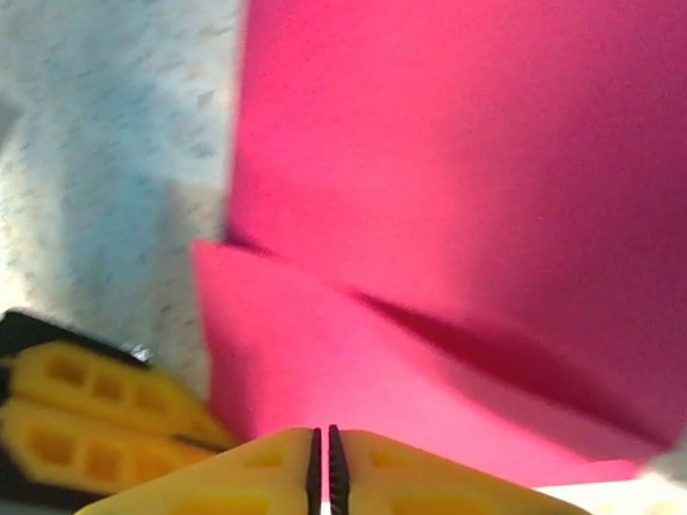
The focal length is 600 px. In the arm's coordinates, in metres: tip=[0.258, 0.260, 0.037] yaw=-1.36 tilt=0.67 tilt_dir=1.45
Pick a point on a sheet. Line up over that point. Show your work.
Sheet: pixel (500, 120)
Spot straight below the gripper: (422, 378)
Error right in the picture ≈ 0.014 m
Error up in the picture ≈ 0.049 m
Picture right, in the arm's axes = (cos(yaw), sin(yaw)) = (cos(-1.36), sin(-1.36)) = (0.209, -0.978)
Picture up, in the arm's axes = (-sin(yaw), cos(yaw)) = (0.978, 0.209)
Move = error right × picture right + error up × picture up = 0.014 × (0.209, -0.978) + 0.049 × (0.978, 0.209) = (0.051, -0.003) m
Target = tip + move = (0.258, 0.260) + (0.051, -0.003) = (0.309, 0.257) m
Distance to move = √(0.051² + (-0.003)²) = 0.051 m
Already lined up (within 0.02 m)? 0.051 ≥ 0.02, so no
